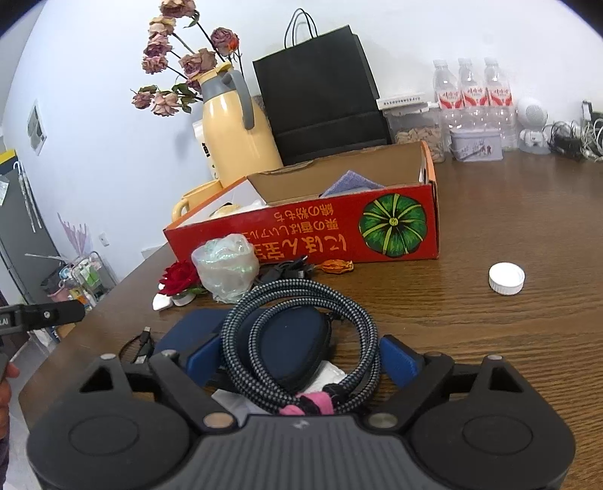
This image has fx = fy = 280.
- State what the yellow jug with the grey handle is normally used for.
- It is used for holding and pouring drinks.
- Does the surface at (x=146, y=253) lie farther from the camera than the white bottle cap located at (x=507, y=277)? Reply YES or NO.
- YES
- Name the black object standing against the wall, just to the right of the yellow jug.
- a black paper shopping bag
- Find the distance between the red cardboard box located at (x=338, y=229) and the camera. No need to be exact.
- Roughly 246 millimeters
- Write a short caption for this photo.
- A robot gripper faces a coiled braided cable on a cluttered wooden table with a red cardboard box behind it.
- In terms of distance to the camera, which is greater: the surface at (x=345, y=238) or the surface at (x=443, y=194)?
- The surface at (x=443, y=194)
